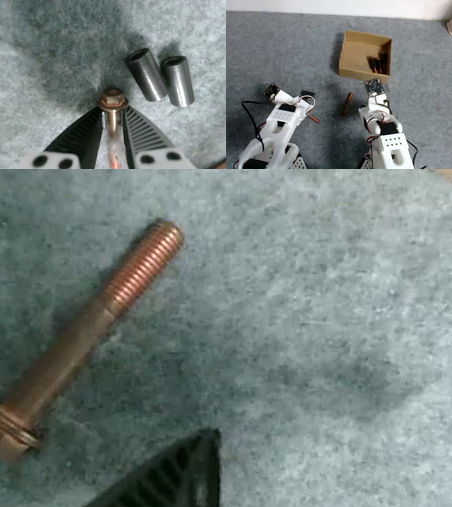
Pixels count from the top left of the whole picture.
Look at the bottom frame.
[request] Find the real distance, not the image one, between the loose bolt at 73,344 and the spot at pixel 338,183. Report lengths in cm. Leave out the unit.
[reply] 8.6
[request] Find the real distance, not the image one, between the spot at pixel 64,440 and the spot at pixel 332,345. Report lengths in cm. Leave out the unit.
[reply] 7.5
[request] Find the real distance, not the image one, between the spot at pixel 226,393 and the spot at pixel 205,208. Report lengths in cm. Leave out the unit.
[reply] 5.3
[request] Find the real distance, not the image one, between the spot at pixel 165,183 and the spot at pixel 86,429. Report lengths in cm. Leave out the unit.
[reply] 7.1
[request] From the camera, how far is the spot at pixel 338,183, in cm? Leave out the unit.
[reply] 16.9
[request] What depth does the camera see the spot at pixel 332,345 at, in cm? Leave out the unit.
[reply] 15.9
